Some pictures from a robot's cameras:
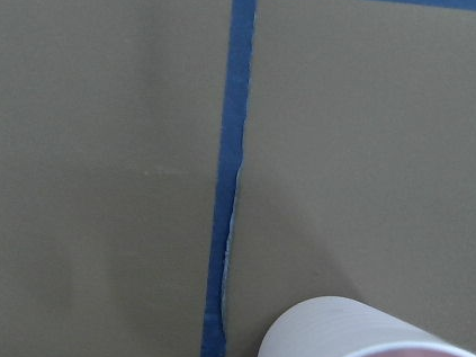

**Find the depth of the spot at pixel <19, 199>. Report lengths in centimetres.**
The distance from the camera to the spot at pixel <19, 199> comes out to 20.5 cm.

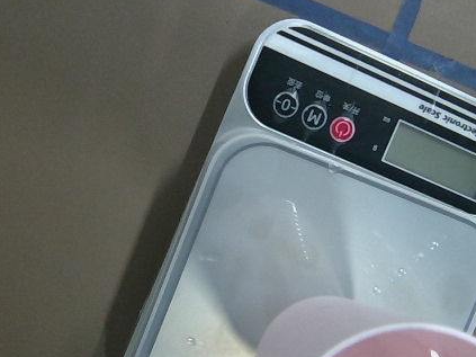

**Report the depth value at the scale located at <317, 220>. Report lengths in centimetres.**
Along the camera's viewing axis, the scale located at <317, 220> is 23.6 cm out.

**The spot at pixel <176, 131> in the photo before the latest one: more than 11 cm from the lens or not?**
Yes.

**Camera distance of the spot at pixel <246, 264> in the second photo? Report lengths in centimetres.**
The range from the camera to the spot at pixel <246, 264> in the second photo is 23.4 cm.

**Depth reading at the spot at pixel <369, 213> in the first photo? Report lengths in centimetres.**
Looking through the camera, the spot at pixel <369, 213> in the first photo is about 21.5 cm away.

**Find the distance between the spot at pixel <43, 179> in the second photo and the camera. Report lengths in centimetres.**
The spot at pixel <43, 179> in the second photo is at a depth of 24.9 cm.

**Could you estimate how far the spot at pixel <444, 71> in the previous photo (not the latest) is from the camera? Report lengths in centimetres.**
Measured from the camera, the spot at pixel <444, 71> in the previous photo (not the latest) is 21.5 cm away.

